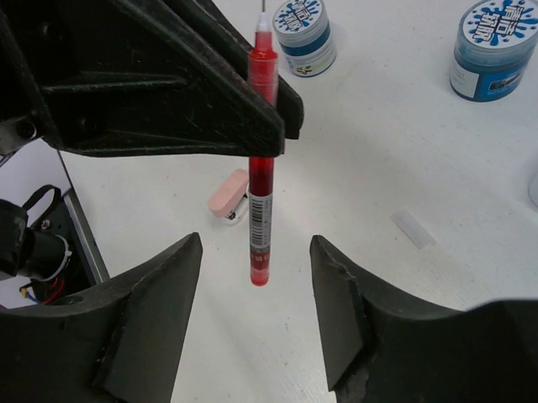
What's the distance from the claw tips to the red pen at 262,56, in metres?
That's about 0.080m.
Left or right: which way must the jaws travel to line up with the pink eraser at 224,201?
Hmm, left.
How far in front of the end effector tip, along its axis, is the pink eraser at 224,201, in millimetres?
Still 150mm.
